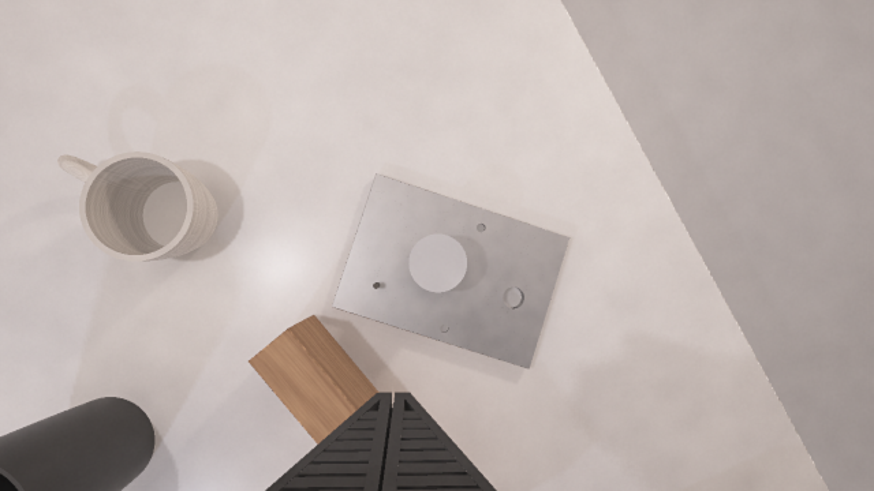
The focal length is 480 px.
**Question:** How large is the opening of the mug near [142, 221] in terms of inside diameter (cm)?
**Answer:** 6.7 cm

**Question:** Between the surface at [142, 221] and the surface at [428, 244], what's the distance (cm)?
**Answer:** 23.0 cm

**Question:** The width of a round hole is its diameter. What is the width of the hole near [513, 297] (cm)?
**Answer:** 1.8 cm

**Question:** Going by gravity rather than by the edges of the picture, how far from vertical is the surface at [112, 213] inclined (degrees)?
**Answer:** 6 degrees

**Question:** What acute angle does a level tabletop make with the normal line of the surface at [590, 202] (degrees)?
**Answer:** 90 degrees

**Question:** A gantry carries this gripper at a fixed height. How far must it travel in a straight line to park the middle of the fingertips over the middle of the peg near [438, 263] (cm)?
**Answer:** 4.5 cm

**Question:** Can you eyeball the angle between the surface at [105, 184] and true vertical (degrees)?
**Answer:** 2 degrees

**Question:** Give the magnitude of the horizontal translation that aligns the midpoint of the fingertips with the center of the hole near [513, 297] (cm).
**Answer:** 9.0 cm

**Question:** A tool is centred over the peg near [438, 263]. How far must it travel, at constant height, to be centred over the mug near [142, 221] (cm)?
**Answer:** 20.9 cm

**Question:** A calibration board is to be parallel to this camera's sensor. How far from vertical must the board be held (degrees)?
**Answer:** 86 degrees

